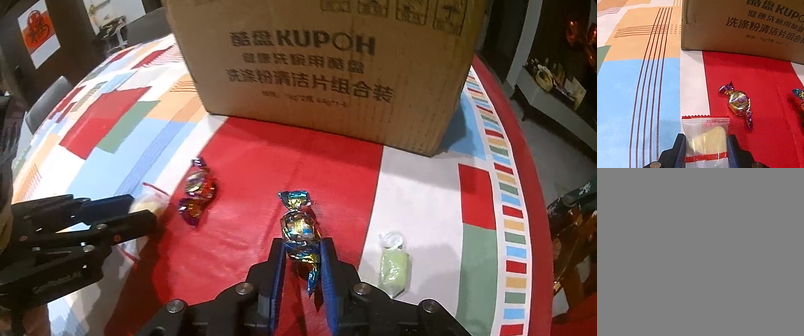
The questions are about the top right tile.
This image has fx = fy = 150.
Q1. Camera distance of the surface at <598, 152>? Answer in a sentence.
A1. Seen from the camera, the surface at <598, 152> lies at a depth of 4.2 inches.

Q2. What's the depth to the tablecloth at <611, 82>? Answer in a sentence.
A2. The tablecloth at <611, 82> has a depth from the camera of 6.2 inches.

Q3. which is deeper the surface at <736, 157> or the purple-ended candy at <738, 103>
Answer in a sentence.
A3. Of the two, the surface at <736, 157> and the purple-ended candy at <738, 103>, the farther is the purple-ended candy at <738, 103>.

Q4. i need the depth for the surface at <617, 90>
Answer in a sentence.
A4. In this image, the depth of the surface at <617, 90> is roughly 6.0 inches.

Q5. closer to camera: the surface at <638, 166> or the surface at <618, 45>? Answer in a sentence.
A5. Of the surface at <638, 166> and the surface at <618, 45>, nearest the camera position is the surface at <638, 166>.

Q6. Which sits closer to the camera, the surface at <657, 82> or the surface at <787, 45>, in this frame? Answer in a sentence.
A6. The surface at <657, 82> and the surface at <787, 45> differ in depth, and the closer of them is the surface at <657, 82>.

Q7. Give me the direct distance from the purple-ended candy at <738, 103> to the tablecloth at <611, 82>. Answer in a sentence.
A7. As the crow flies, the purple-ended candy at <738, 103> to the tablecloth at <611, 82> is 5.8 inches.

